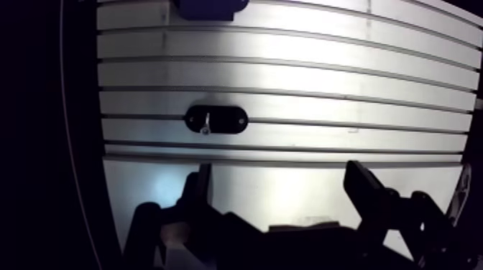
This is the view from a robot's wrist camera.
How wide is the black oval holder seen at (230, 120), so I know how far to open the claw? About 45 millimetres.
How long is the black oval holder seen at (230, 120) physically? About 107 millimetres.
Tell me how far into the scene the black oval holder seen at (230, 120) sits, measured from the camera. About 451 millimetres.
